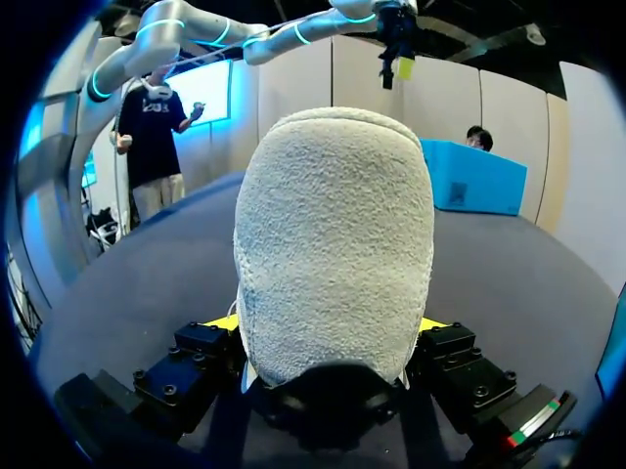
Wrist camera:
Along the camera's viewing axis, point <249, 355> is 0.2 feet out.
Of point <486, 126> and point <256, 380>, nearest the camera position is point <256, 380>.
In this image, the depth of point <217, 154> is roughly 5.4 feet.
From the look of it, point <213, 113> is 4.7 feet from the camera.
From where the picture was taken, point <434, 133> is about 5.0 feet away.
In this image, the depth of point <309, 74> is roughly 4.2 feet.
